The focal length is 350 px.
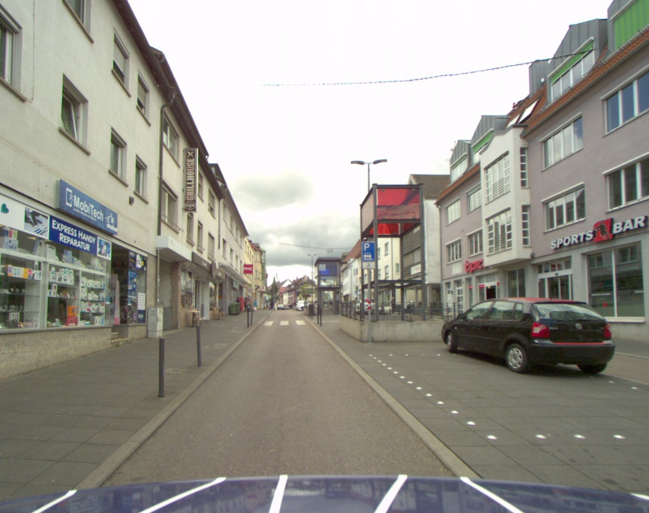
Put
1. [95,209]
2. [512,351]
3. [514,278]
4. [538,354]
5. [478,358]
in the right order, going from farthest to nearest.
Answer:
1. [514,278]
2. [478,358]
3. [95,209]
4. [512,351]
5. [538,354]

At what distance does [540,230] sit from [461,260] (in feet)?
25.8

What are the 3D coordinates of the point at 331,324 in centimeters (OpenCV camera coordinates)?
(28, 405, 2072)

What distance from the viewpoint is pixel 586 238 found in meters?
15.9

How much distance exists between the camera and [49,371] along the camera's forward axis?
617 centimetres

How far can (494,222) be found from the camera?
2154 centimetres

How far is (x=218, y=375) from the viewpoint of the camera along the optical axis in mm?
7394

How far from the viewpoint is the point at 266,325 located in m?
20.3

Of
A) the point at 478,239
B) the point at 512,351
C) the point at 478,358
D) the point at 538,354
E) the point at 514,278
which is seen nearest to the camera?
the point at 538,354

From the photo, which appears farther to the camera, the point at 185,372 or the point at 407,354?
the point at 407,354

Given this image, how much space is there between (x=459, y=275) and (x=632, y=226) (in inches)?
507

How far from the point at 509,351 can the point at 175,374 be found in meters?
6.90

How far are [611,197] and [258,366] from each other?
596 inches

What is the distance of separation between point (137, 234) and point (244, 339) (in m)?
5.65

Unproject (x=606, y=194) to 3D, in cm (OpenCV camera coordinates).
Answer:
(1074, -223, 1545)

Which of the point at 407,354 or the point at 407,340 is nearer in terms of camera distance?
the point at 407,354

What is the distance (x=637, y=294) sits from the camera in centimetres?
1395

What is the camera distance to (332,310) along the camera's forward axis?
3549 cm

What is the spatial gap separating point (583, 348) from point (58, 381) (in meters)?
9.44

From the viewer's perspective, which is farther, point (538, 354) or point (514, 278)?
point (514, 278)

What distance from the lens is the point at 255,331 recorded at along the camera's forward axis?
16.9 meters

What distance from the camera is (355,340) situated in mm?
12278

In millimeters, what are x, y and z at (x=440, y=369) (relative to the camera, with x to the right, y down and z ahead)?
(2457, 2483, 7741)
